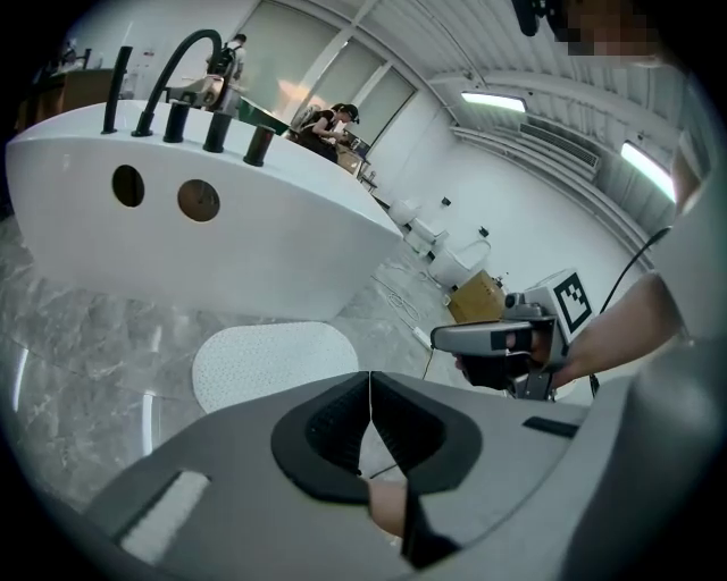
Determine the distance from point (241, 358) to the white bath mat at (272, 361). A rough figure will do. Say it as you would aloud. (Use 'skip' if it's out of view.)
twelve centimetres
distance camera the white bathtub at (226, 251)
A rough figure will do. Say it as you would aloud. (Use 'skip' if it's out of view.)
forty centimetres
